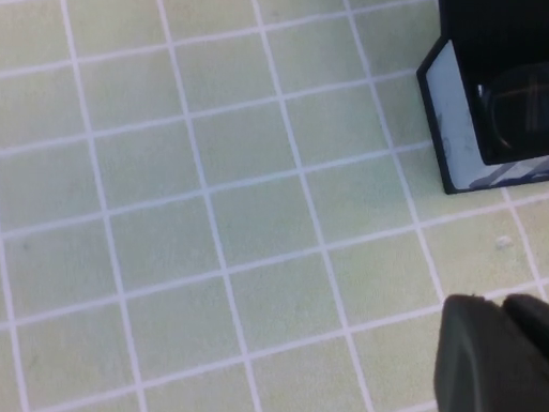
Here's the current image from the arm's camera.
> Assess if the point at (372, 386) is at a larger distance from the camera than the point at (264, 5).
no
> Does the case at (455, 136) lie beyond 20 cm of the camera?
yes
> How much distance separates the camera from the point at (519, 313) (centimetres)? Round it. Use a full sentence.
Seen from the camera, the point at (519, 313) lies at a depth of 10 cm.
